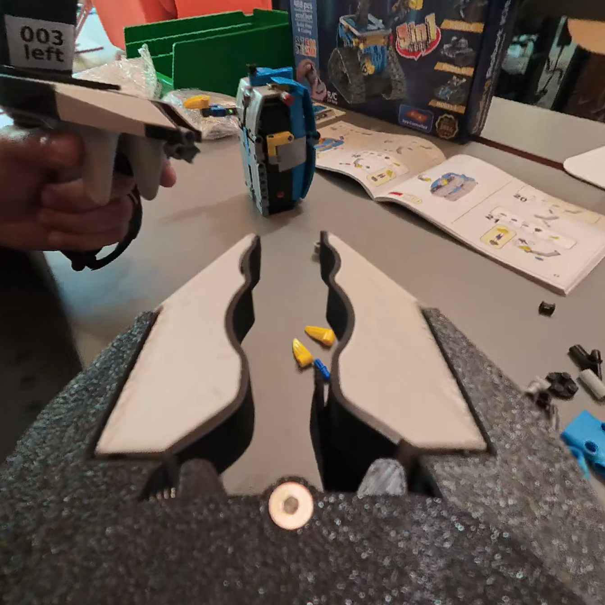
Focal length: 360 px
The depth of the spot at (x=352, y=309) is 0.10 metres.
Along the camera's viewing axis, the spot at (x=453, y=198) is 0.35 metres out.
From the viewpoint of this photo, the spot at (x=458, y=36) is 0.38 metres away.
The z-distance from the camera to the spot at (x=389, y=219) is 0.35 metres.
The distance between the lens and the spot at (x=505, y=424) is 0.07 metres.
